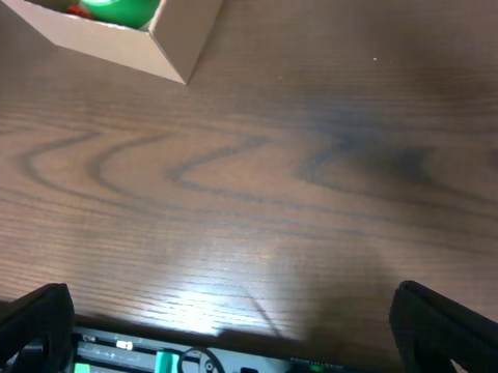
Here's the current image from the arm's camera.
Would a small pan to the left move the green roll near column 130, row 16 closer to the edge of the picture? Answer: no
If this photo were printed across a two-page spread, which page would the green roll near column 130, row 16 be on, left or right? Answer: left
